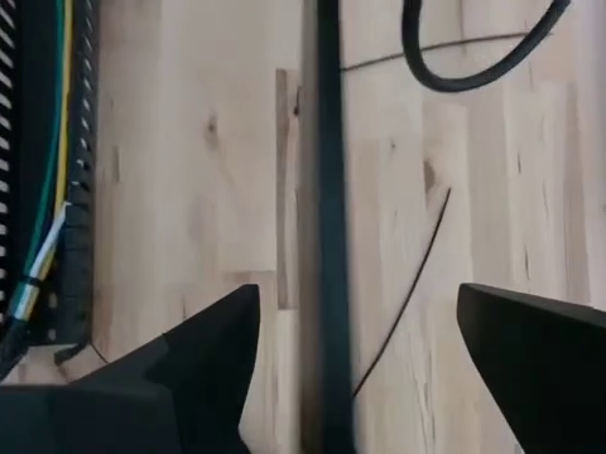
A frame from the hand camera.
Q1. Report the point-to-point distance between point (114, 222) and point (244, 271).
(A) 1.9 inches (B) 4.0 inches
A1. (B)

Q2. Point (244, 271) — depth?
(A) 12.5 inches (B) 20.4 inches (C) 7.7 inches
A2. (A)

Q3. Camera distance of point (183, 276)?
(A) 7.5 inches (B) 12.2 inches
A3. (B)

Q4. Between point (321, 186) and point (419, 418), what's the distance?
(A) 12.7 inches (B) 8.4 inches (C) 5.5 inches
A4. (B)

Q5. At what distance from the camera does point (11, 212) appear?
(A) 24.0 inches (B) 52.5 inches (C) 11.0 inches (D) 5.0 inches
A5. (C)

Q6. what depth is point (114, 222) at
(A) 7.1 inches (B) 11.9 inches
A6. (B)

